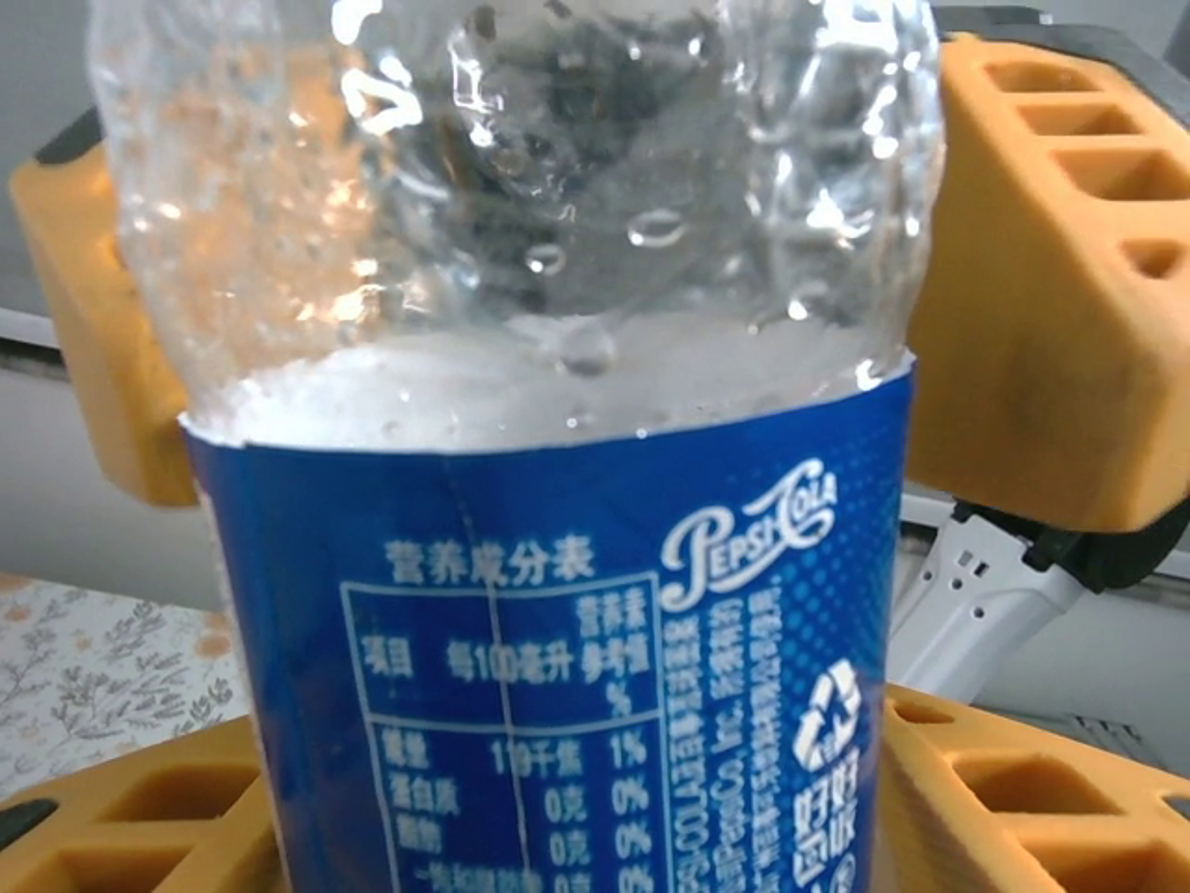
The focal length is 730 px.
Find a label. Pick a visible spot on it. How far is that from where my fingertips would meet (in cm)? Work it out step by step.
Where the fingertips would meet: at (601, 719), depth ~ 9.3 cm
Label: at (577, 668), depth ~ 5.1 cm
Forward = object depth - fingertip depth = 5.1 - 9.3 = -4.2 cm
Right of the fingertips ~ -0.3 cm
Down from the fingertips ~ -1.9 cm
Distance = sqrt(forward**2 + right**2 + down**2) = sqrt((-4.2)**2 + (-0.3)**2 + (-1.9)**2) = 4.6 cm
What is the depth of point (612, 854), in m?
0.054
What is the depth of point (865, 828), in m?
0.066
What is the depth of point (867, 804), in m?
0.065
